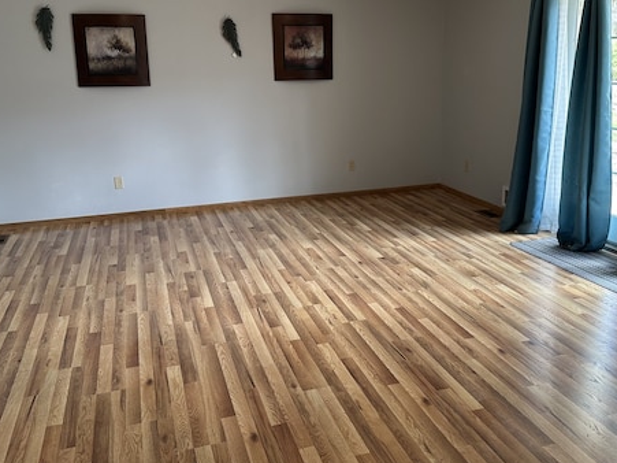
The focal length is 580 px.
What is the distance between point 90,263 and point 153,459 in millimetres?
2501

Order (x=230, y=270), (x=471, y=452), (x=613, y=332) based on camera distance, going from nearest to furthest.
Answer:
(x=471, y=452)
(x=613, y=332)
(x=230, y=270)

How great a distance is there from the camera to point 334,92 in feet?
19.7

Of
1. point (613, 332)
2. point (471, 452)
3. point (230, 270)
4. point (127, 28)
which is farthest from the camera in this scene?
point (127, 28)

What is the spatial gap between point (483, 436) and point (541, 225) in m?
3.00

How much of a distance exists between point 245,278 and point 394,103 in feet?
10.1

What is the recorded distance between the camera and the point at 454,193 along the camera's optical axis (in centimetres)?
626

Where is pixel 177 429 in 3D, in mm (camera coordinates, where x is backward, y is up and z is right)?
(-2407, -784, -521)

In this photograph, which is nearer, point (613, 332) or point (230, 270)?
point (613, 332)

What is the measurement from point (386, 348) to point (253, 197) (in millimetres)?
3344

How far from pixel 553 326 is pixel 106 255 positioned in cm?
325

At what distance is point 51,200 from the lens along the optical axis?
5514mm

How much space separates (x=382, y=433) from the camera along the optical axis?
233cm

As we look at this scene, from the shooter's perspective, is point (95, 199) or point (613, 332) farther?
point (95, 199)

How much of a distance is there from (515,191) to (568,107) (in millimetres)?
841

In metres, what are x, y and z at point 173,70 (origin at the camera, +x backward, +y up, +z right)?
(-5.49, 1.52, -1.27)

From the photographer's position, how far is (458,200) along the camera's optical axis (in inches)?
237

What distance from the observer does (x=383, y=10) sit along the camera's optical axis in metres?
5.92

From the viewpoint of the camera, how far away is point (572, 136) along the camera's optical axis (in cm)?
424

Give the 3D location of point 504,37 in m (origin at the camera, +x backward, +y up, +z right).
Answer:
(-5.14, 1.76, 1.78)

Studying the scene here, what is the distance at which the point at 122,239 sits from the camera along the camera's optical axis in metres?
5.01

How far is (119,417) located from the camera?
251cm

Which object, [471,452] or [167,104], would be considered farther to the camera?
[167,104]
